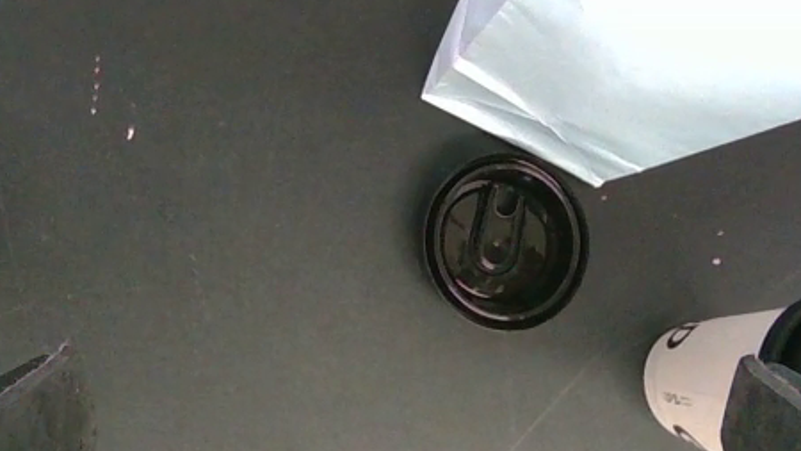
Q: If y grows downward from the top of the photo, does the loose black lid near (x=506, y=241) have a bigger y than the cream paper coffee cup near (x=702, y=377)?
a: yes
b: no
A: b
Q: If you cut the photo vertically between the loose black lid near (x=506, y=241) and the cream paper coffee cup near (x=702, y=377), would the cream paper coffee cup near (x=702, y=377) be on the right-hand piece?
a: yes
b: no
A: a
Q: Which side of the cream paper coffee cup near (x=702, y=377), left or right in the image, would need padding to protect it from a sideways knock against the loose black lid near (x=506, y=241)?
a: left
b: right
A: a
